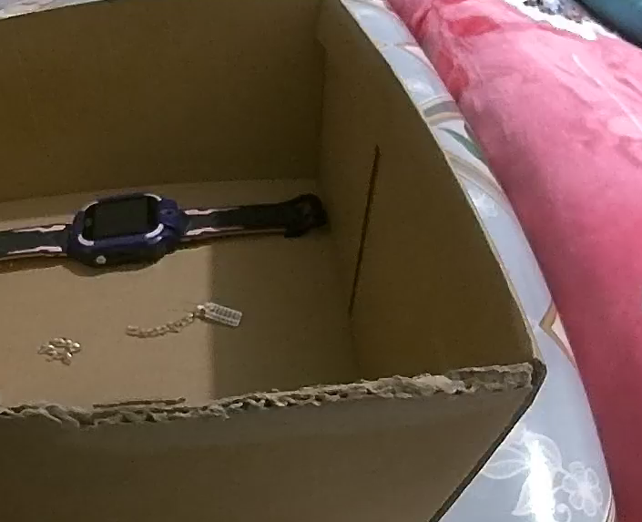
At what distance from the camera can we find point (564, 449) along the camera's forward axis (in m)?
0.20

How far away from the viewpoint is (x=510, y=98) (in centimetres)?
38.7

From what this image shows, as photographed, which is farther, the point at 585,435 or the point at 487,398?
the point at 585,435

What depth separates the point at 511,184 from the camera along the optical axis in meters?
0.35

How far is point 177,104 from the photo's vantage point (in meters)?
0.27

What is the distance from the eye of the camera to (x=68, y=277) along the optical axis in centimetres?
24.6

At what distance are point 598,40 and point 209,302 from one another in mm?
548

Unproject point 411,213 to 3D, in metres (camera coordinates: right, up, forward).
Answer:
(0.026, 0.014, 0.158)

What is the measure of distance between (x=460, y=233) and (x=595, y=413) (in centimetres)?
16.4

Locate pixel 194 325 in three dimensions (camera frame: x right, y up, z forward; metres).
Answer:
(-0.053, -0.027, 0.232)

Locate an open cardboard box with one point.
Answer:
(92, 480)

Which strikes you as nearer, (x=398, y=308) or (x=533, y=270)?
(x=398, y=308)

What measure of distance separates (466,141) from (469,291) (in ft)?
0.83

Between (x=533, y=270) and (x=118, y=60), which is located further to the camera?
(x=533, y=270)

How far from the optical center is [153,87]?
10.33 inches

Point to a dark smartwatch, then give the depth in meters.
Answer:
(110,230), 0.252 meters

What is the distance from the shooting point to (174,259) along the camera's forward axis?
25.9 cm

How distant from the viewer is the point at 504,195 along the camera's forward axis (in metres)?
0.33

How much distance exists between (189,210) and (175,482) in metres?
0.19
